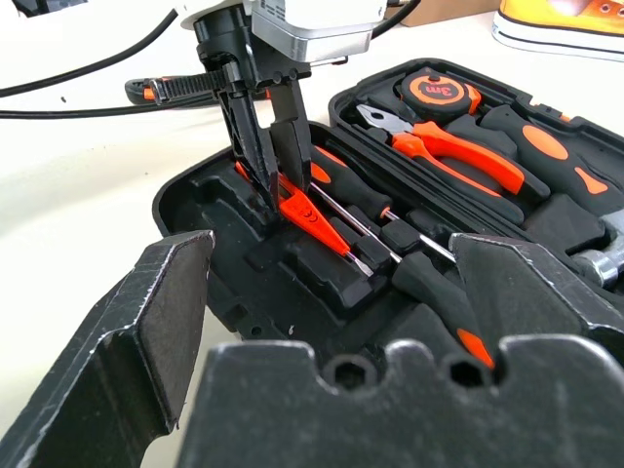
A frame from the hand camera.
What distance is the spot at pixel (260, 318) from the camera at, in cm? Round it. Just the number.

19

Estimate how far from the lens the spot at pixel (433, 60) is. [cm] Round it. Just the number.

35

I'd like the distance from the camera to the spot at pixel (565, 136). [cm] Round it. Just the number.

29

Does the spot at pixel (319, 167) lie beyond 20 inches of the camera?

no

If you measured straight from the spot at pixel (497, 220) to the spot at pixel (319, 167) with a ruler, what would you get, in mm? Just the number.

117

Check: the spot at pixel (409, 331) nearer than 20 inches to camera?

yes

